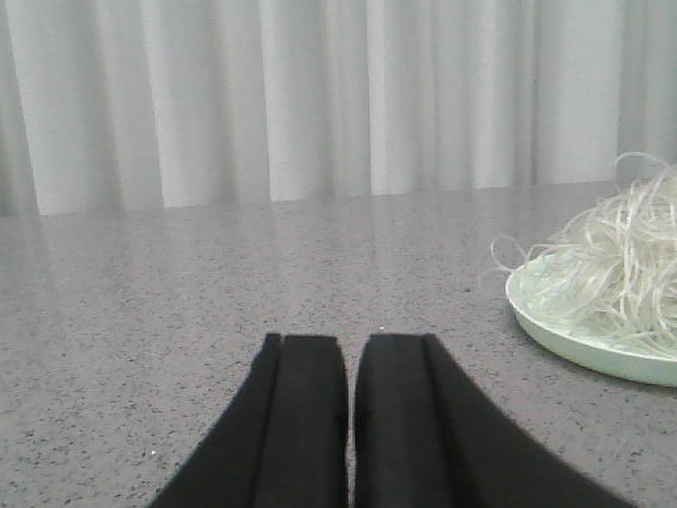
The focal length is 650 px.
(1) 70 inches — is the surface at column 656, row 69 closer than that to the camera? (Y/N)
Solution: Y
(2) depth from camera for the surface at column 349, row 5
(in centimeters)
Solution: about 74.9 centimeters
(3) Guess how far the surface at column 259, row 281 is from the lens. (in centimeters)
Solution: about 53.3 centimeters
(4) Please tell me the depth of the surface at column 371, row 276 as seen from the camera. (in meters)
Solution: about 0.522 meters
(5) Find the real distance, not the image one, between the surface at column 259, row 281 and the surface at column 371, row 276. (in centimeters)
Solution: about 9.2 centimeters
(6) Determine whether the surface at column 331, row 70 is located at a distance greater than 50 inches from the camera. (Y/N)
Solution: N
